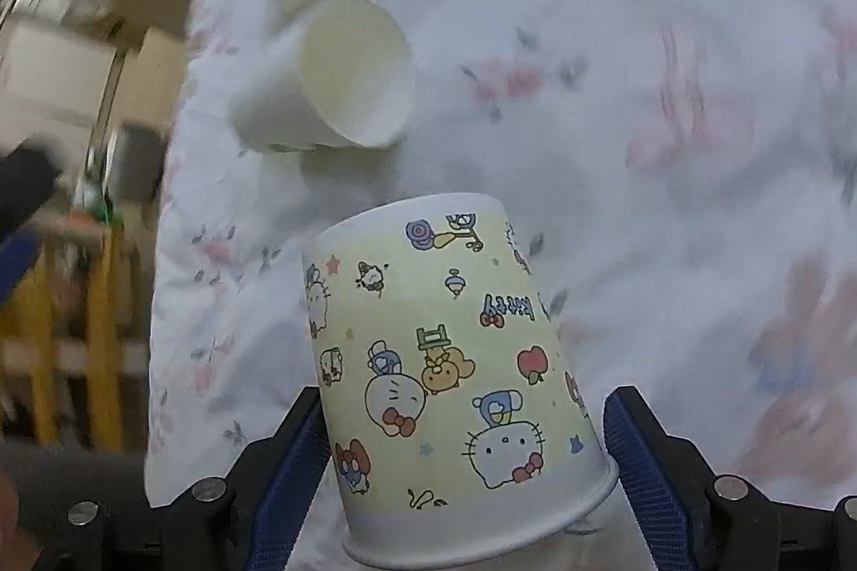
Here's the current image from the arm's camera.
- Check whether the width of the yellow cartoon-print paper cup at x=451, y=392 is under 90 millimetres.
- yes
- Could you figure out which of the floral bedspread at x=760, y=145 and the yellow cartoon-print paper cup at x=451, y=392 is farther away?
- The floral bedspread is further.
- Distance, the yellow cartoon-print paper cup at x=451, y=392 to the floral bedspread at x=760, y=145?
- Close to 14.3 centimetres.
